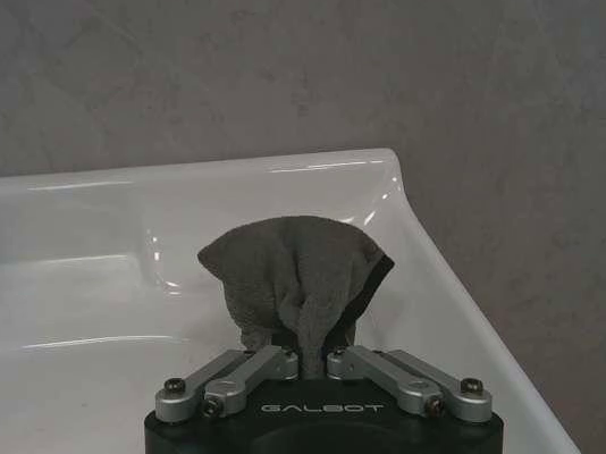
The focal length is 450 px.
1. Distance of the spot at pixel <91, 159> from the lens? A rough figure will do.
14 inches
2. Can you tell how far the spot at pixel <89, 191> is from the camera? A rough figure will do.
14 inches
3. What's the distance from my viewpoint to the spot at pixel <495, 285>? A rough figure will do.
21 inches
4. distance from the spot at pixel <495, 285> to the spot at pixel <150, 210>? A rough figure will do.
16 inches
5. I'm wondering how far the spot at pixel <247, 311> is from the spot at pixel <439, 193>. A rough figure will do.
12 inches
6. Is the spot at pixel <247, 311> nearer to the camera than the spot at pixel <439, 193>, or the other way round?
the spot at pixel <247, 311>
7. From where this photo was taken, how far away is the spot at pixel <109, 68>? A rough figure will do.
12 inches
